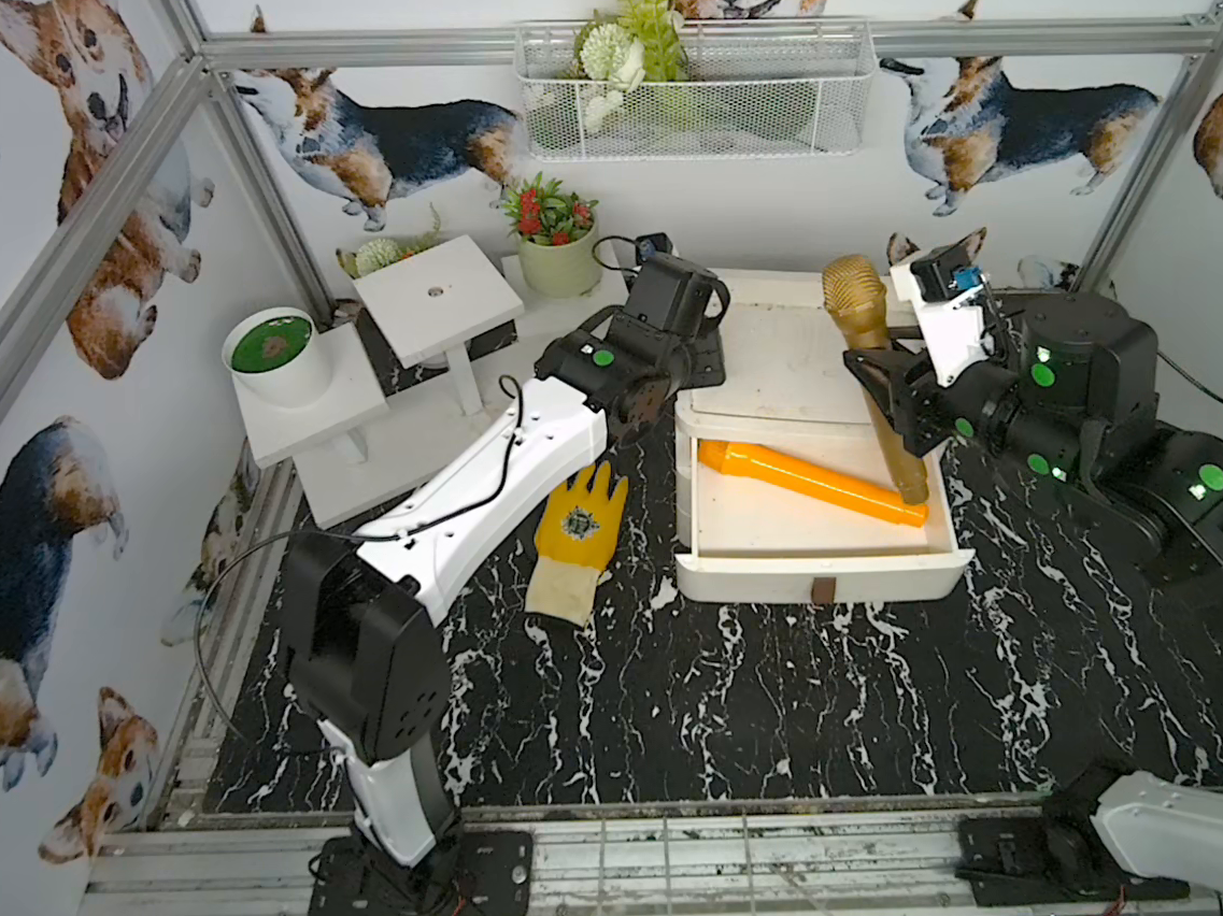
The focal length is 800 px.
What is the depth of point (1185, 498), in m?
0.44
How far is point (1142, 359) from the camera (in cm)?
44.2
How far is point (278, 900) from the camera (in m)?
0.74
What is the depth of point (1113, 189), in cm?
113.6
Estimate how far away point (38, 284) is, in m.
0.68
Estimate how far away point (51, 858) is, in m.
0.71
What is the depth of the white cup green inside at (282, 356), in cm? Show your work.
Real size ≈ 9.7 cm
Endpoints: (249, 389), (316, 322)
Size in pixels = √((316 − 249)² + (389 − 322)²) = 95 px
Depth = focal length × real size / size in pixels = 800 × 9.7 / 95 = 81.7 cm
